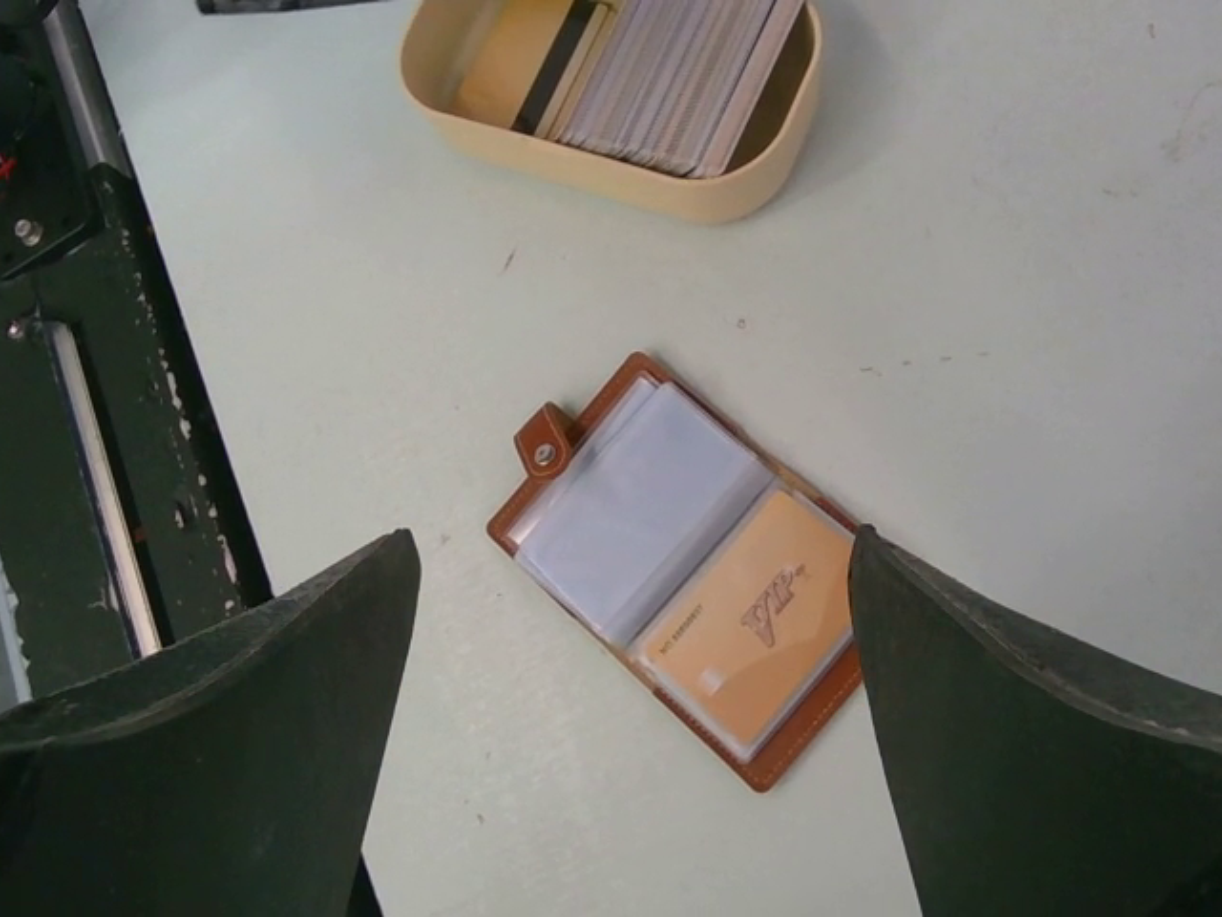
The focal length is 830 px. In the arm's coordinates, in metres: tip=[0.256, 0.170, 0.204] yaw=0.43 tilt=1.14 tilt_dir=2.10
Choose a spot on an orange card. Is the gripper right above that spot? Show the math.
Orange card: at (741, 644)
Going straight down, the gripper lands at: (733, 609)
Error right in the picture ~ 0.003 m
Error up in the picture ~ -0.013 m
Picture right, in the arm's axes = (cos(yaw), sin(yaw)) = (cos(0.43), sin(0.43)) = (0.909, 0.417)
Picture up, in the arm's axes = (-sin(yaw), cos(yaw)) = (-0.417, 0.909)
Move = error right * picture right + error up * picture up = 0.003 * (0.909, 0.417) + (-0.013) * (-0.417, 0.909) = (0.008, -0.011) m
Goal = tip + move = (0.256, 0.170) + (0.008, -0.011) = (0.264, 0.159) m
Distance to move = sqrt(0.008**2 + (-0.011)**2) = 0.014 m
Lined up (within 0.02 m)? 0.014 < 0.02, so yes
